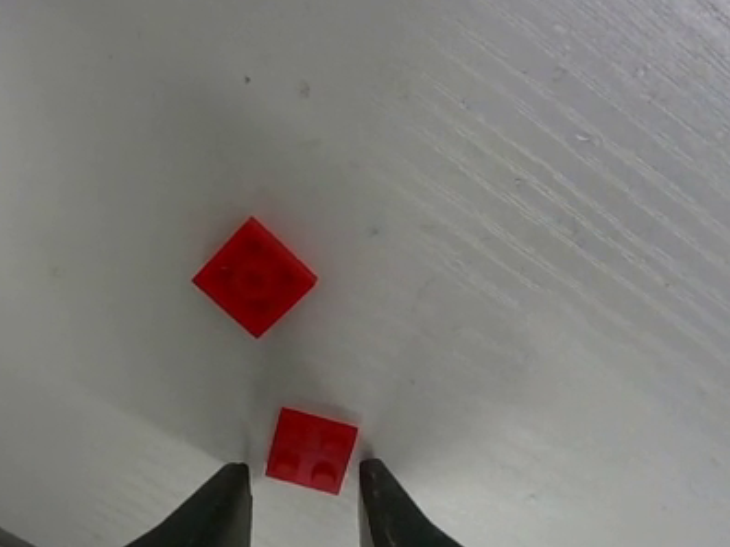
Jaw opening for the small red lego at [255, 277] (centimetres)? 1.6 centimeters
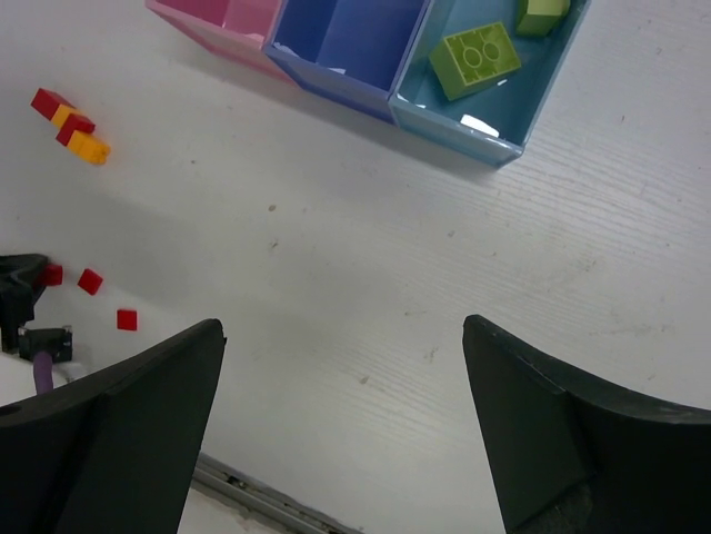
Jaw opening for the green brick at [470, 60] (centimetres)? 3.6 centimeters
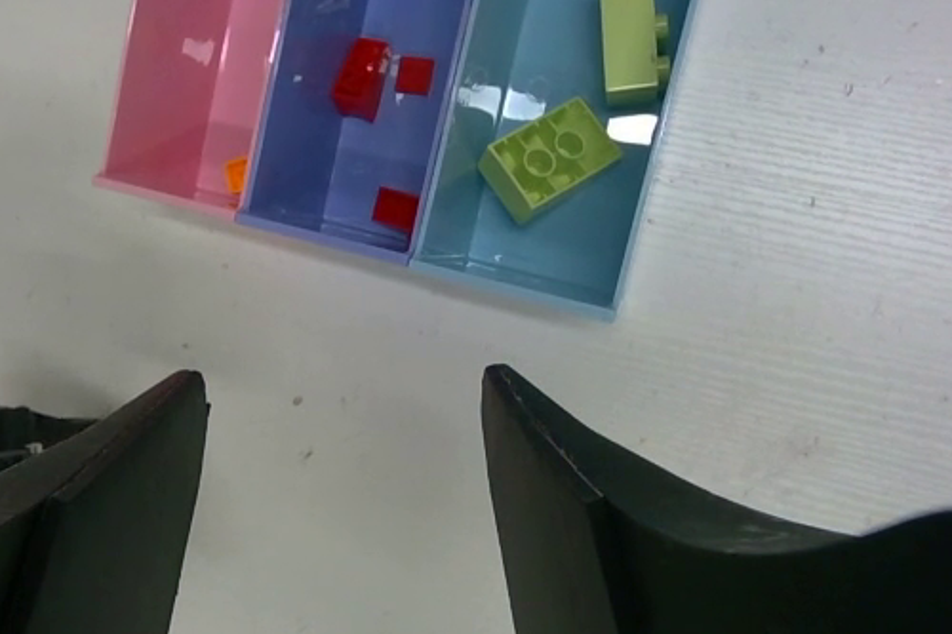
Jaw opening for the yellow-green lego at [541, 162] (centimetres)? 3.1 centimeters
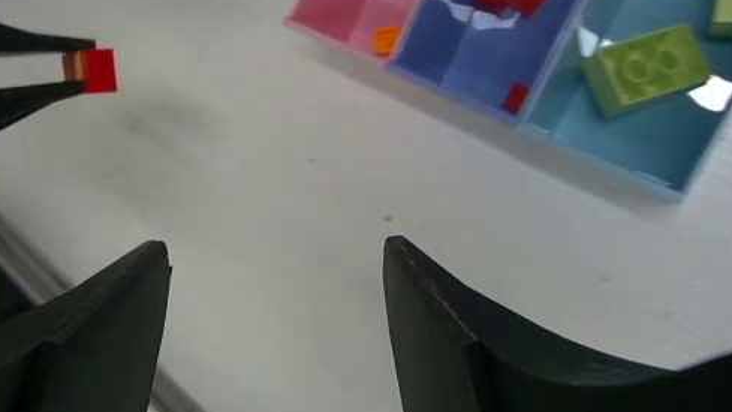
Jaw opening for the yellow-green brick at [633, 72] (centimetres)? 3.2 centimeters
